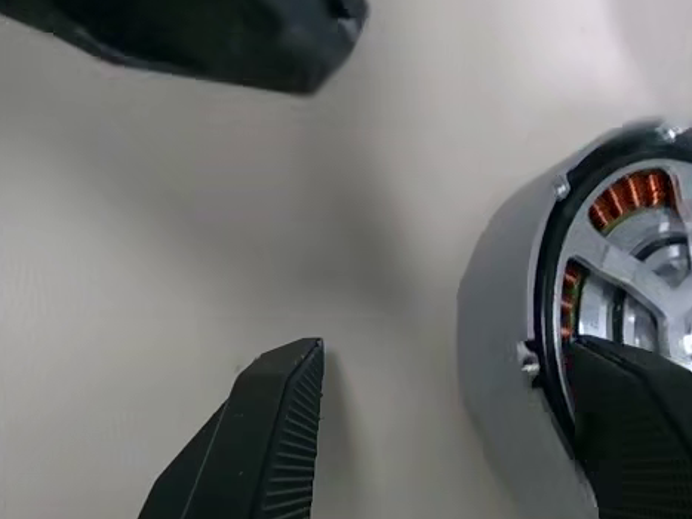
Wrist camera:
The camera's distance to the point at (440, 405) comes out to 4 in.
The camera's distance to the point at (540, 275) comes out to 4 in.
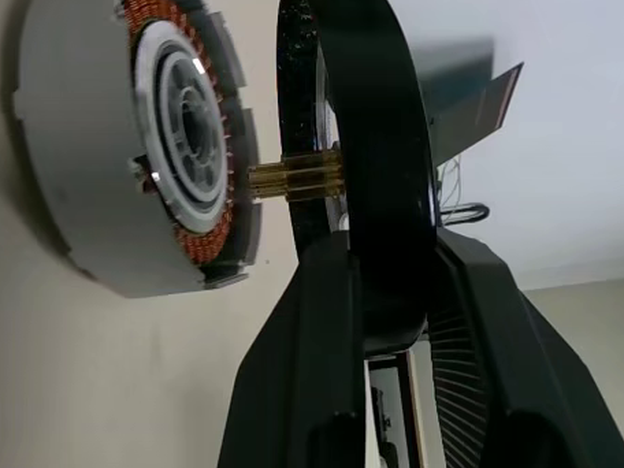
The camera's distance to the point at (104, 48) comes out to 5 in.
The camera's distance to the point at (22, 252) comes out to 5 in.
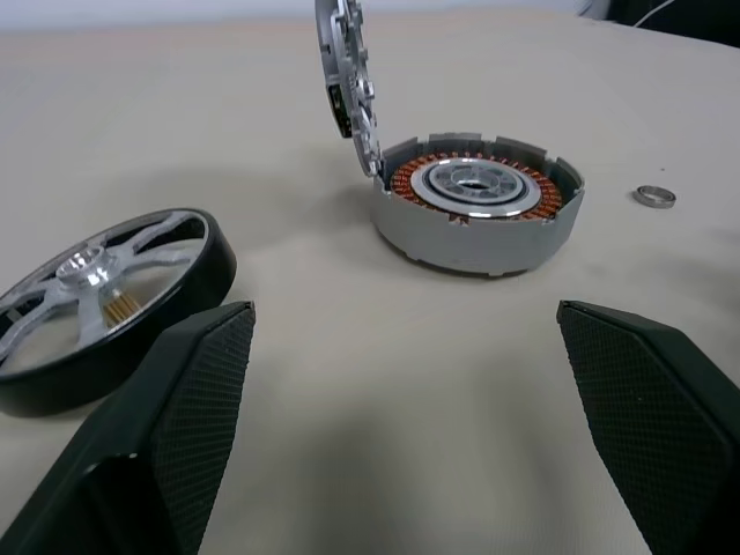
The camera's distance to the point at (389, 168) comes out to 9 in.
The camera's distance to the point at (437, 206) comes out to 7 in.
